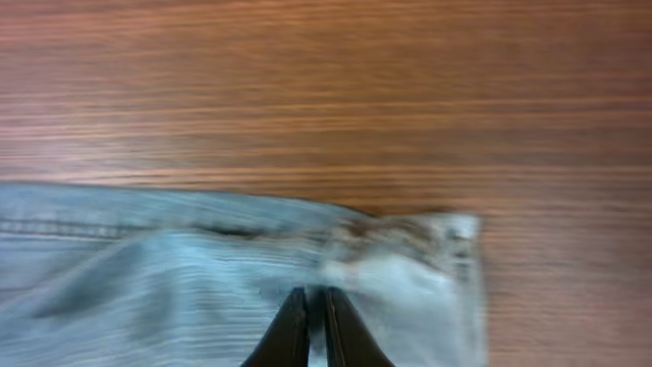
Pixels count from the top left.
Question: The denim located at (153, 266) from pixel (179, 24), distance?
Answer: 9.5 centimeters

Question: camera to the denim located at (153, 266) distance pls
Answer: Approximately 12.2 centimeters.

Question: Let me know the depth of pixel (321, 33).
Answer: Approximately 13.1 centimeters.

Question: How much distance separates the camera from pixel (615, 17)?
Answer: Its depth is about 13.0 centimeters.

